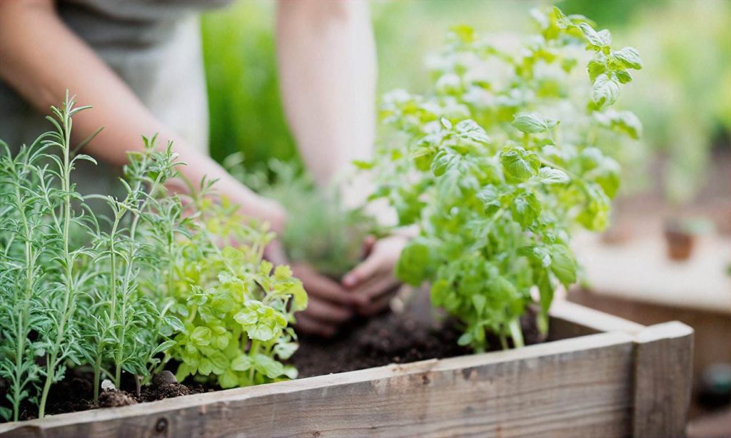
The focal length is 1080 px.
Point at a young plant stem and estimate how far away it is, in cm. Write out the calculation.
Position in the image: (64, 260)
Opposite edges: (40, 417), (66, 93)
Size in pixels = sqrt((66 - 40)^2 + (417 - 93)^2) = 325 px
Real size ≈ 32.0 cm
Depth = focal length * real size / size in pixels = 1080 * 32.0 / 325 = 106.3 cm
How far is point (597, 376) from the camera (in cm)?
127.2
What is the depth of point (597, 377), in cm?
127.1
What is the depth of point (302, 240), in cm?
152.6
